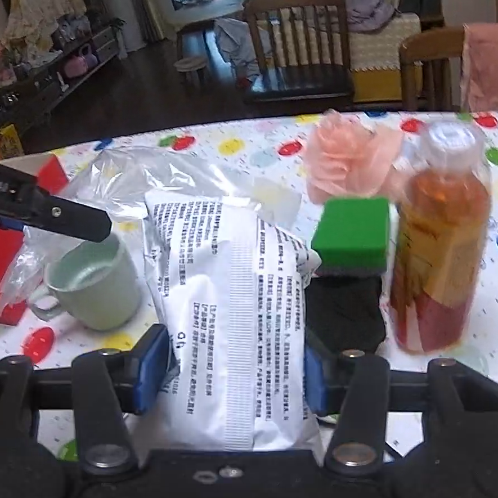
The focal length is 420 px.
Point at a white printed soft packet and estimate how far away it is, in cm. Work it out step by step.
Location: (228, 304)
Opposite edges: (164, 322), (304, 322)
Size in pixels = 304 - 164 = 140 px
Physical size ~ 4.4 cm
Distance from the camera = focal length * physical size / size in pixels = 420 * 4.4 / 140 = 13.2 cm
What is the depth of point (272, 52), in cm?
178.7
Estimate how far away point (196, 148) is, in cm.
66.4
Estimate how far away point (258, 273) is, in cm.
13.8
